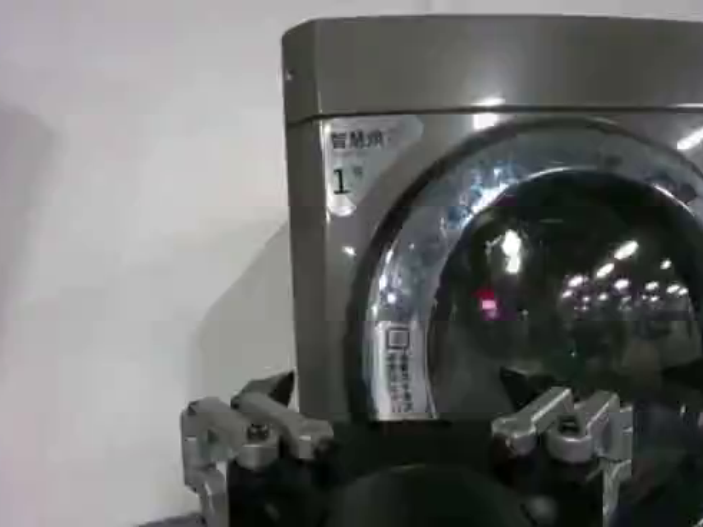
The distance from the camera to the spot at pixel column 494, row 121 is 23.2 inches.
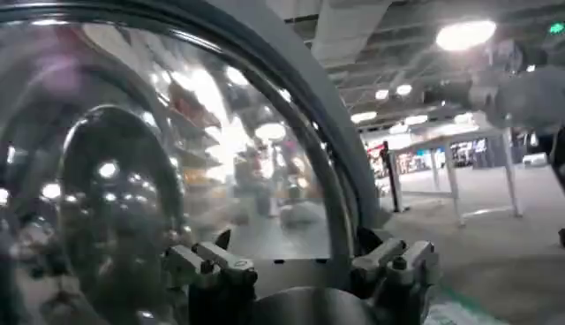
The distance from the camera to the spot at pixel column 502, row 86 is 20.0 inches.
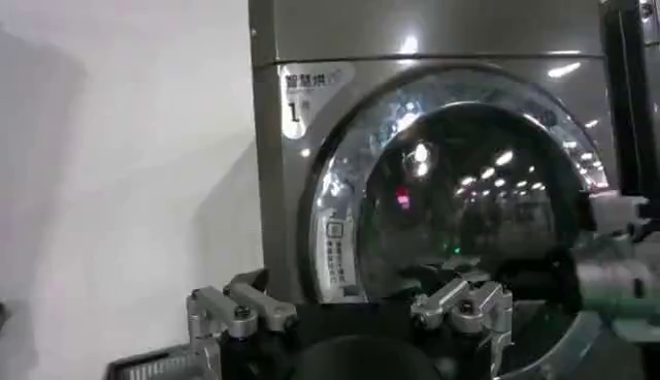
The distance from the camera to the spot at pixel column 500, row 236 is 24.1 inches.
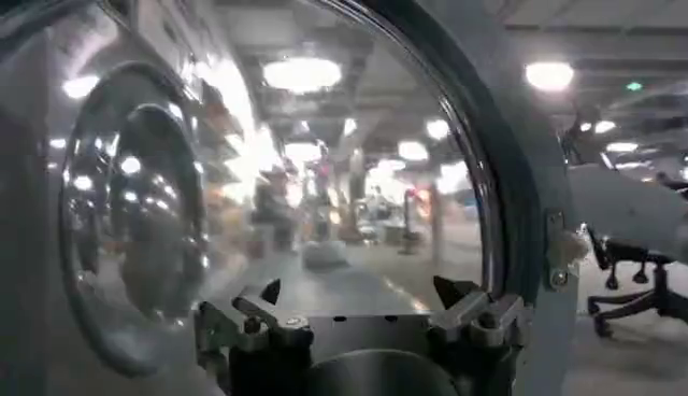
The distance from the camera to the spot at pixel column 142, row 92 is 24.0 inches.
